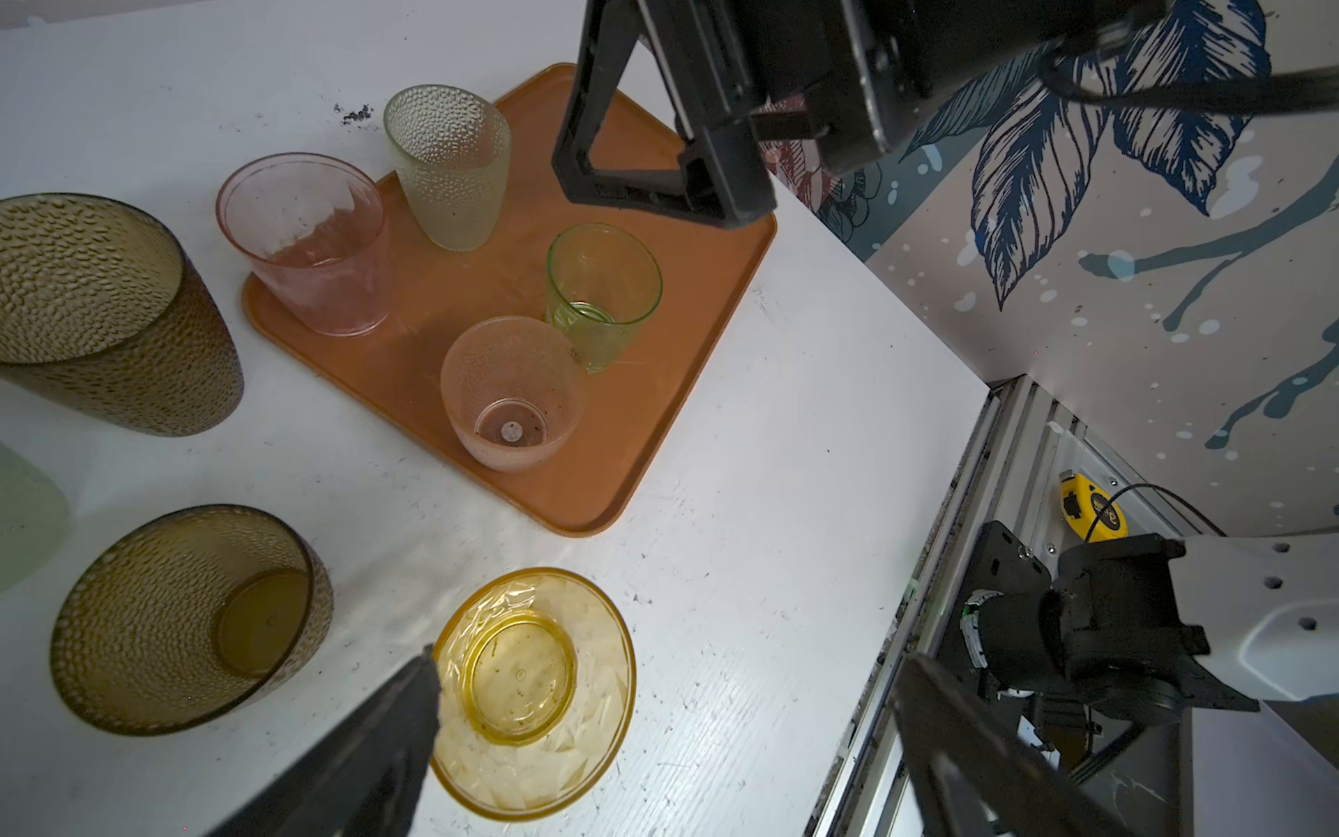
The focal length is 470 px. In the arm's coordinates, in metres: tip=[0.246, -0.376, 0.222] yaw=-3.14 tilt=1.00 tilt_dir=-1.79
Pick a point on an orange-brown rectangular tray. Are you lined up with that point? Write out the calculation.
Orange-brown rectangular tray: pixel (448, 289)
Where the gripper would land if it went straight down: (540, 680)
Offset right in the image ≈ -0.095 m
Offset up in the image ≈ 0.233 m
Image right, in the arm's axes = (cos(yaw), sin(yaw)) = (cos(-3.14), sin(-3.14)) = (-1.000, -0.002)
Image up, in the arm's axes = (-sin(yaw), cos(yaw)) = (0.002, -1.000)
Move = offset right * image right + offset up * image up = -0.095 * (-1.000, -0.002) + 0.233 * (0.002, -1.000) = (0.095, -0.233) m
Target = tip + move = (0.246, -0.376) + (0.095, -0.233) = (0.341, -0.609) m
Length of the move = sqrt(0.095^2 + (-0.233)^2) = 0.252 m
Lined up (within 0.02 m)? 0.252 >= 0.02, so no
